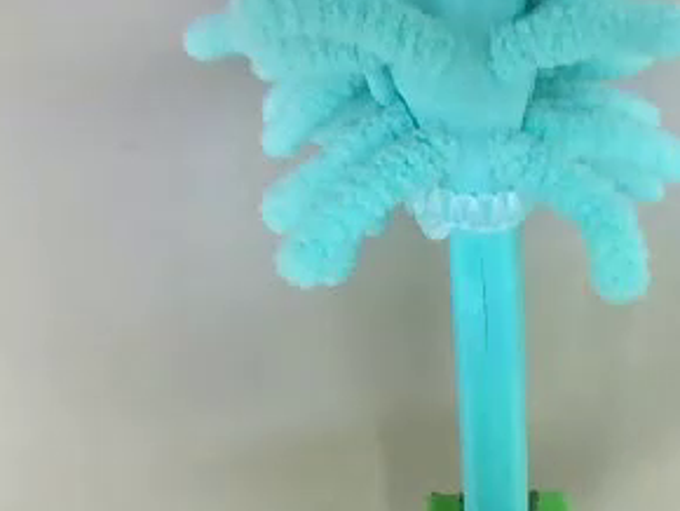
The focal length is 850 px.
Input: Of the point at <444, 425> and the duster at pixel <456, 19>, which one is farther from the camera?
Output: The point at <444, 425> is deeper.
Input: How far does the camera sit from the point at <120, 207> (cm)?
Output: It's 19.2 cm away.
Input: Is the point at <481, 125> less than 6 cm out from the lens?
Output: No.
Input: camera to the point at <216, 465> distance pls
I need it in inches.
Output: About 8.0 in.
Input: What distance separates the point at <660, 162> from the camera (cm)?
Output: 11.3 cm from the camera.
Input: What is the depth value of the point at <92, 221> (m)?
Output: It's about 0.193 m away.
